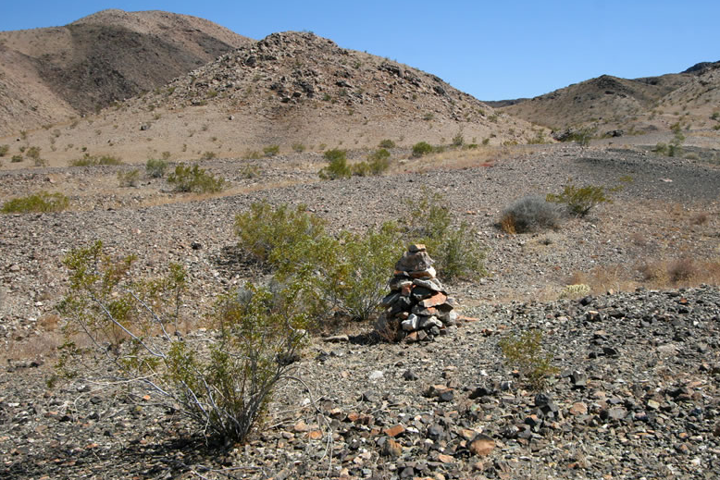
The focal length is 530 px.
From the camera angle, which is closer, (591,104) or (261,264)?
(261,264)

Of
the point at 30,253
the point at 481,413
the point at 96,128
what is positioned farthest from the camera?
the point at 96,128

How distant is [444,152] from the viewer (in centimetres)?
2663

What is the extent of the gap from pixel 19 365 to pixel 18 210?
9068 mm

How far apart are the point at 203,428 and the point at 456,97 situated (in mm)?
49491

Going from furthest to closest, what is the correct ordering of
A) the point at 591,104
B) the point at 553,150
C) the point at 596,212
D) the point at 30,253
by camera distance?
the point at 591,104
the point at 553,150
the point at 596,212
the point at 30,253

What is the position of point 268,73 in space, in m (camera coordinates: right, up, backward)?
(-7.59, 13.87, -43.73)

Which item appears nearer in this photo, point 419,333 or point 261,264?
point 419,333

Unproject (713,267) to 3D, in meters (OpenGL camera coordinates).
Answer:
(6.33, -0.50, -9.35)

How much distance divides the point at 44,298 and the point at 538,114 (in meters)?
73.0

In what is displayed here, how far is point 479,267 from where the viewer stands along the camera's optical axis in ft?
31.8

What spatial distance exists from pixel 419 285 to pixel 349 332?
3.82 ft

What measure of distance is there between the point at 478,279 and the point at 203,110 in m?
34.3

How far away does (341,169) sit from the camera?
19.4 metres

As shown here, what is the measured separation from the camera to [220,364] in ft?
13.2

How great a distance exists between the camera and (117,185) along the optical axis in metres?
19.4

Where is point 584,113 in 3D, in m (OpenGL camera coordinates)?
(27.82, 15.72, -64.85)

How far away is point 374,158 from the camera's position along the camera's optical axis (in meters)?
23.1

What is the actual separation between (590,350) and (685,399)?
1248 millimetres

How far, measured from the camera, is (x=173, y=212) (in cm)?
1290

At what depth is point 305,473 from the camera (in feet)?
11.8

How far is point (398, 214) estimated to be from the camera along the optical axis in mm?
13240

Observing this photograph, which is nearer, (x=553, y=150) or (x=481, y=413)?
(x=481, y=413)
